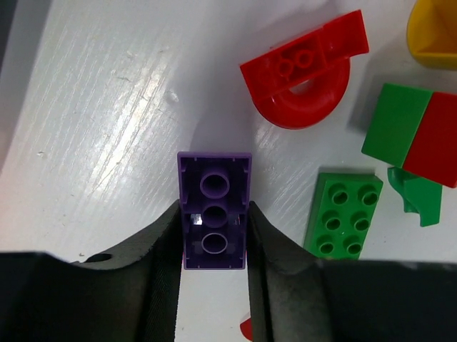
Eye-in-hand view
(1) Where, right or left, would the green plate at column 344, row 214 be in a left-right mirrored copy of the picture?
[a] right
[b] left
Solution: [b] left
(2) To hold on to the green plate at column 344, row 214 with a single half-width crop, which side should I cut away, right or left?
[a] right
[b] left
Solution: [b] left
